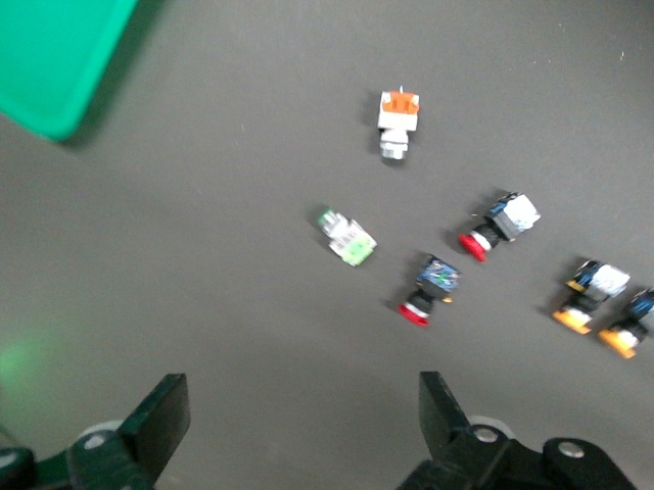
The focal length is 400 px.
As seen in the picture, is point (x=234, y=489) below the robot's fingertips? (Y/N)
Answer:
Y
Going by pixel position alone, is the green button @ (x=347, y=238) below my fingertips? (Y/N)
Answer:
N
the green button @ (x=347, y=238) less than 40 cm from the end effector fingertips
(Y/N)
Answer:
Y
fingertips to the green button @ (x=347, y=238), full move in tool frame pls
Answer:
right by 2.9 cm, up by 5.1 cm, forward by 26.5 cm
